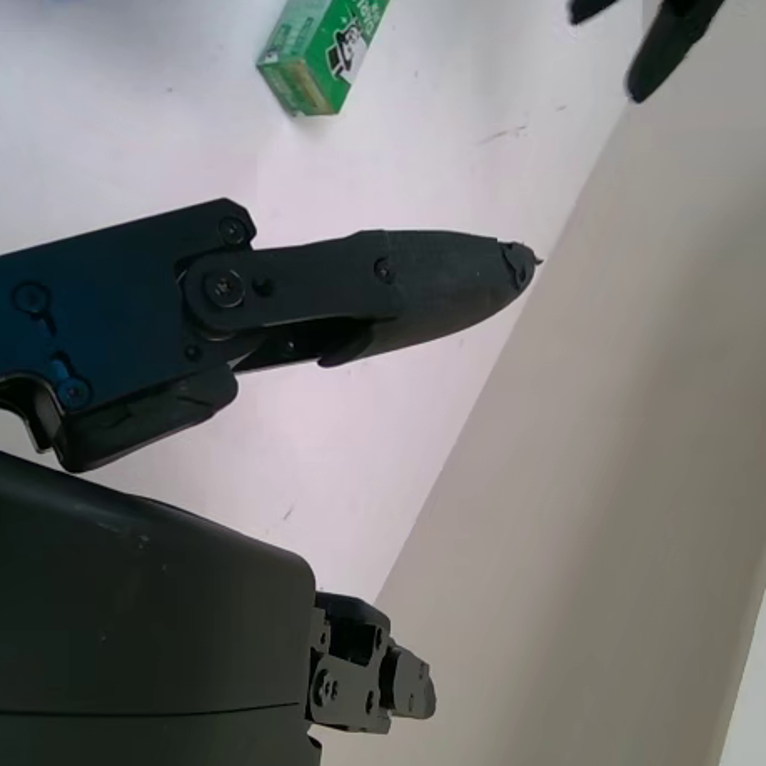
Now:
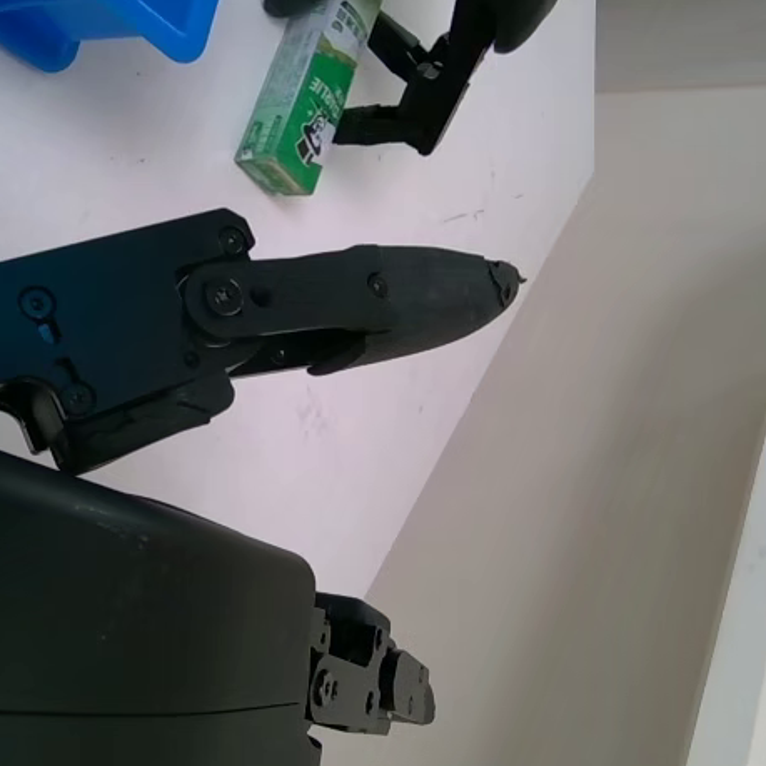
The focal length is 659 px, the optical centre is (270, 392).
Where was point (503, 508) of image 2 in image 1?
[542, 442]
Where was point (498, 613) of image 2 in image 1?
[539, 547]
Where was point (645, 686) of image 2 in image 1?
[690, 615]
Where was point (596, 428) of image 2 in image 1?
[639, 356]
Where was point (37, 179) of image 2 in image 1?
[60, 118]
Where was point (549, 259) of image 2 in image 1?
[588, 180]
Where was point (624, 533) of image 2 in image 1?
[669, 463]
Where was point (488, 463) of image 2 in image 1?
[526, 397]
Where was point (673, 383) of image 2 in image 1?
[721, 306]
